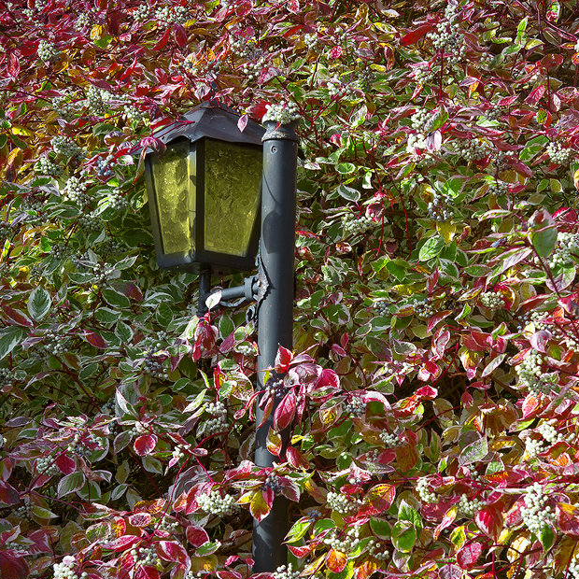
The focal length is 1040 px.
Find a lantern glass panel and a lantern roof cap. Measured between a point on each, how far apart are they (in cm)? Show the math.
Lantern glass panel: pixel (230, 197), depth ≈ 187.6 cm
Lantern roof cap: pixel (211, 127), depth ≈ 186.3 cm
Gap in the image plane ≈ 12.9 cm
Depth gap = 187.6 - 186.3 = 1.3 cm
Distance = √(gap in the image plane² + depth gap²) = √(12.9² + 1.3²) = 13.0 cm
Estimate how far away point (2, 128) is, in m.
2.286
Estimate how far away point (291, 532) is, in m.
1.766
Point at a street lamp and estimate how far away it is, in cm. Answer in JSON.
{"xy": [230, 229], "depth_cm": 186.2}
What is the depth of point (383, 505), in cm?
172.2
